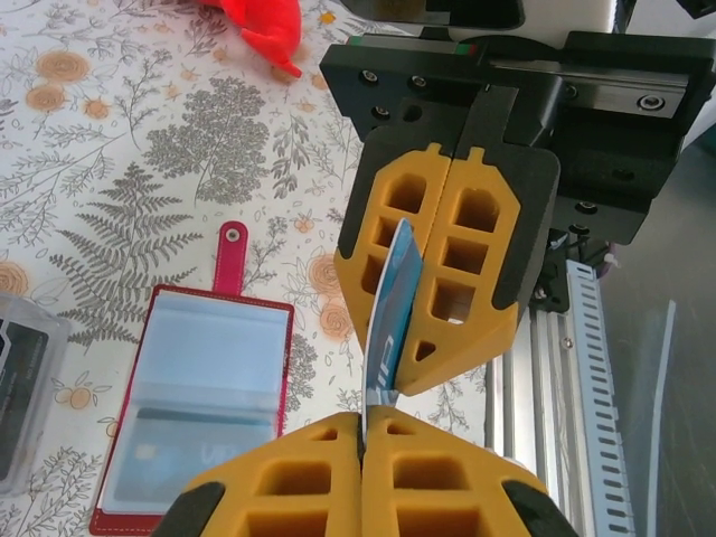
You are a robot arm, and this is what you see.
- Estimate how far from the lens the counter at 112,168 is. A rough figure will do. Use a full sentence.
- The counter at 112,168 lies at roughly 36 centimeters from the camera.
- Between the open card holder at 201,392 and the point at 196,92, which is nearer the lens? Use a full sentence.
- Comparing the point at 196,92 with the open card holder at 201,392, the nearer to the camera is the open card holder at 201,392.
- Distance of the point at 73,289 from the lens? A rough figure will do. Use a full sentence.
- Judging by eye, the point at 73,289 is 31 centimeters from the camera.
- Give the depth of the point at 597,470 relative to the camera. A rough figure will do. Use a full sentence.
- The depth of the point at 597,470 is 36 centimeters.
- Based on this photo, what's the distance between the point at 124,126 and the counter at 112,168? A rough figure will do. Reply in plain English.
- Straight-line distance, the point at 124,126 to the counter at 112,168: 5 centimeters.
